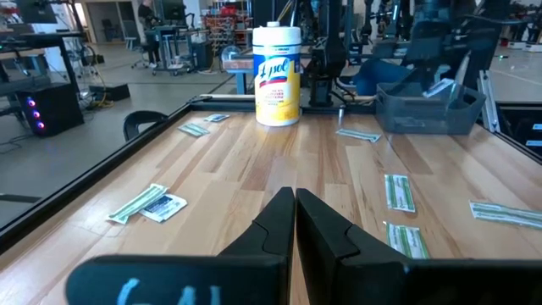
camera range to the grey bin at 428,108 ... 21.7 in
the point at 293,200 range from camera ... 3.6 in
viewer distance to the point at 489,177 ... 16.8 in
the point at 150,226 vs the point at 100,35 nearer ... The point at 150,226
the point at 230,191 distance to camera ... 16.2 in
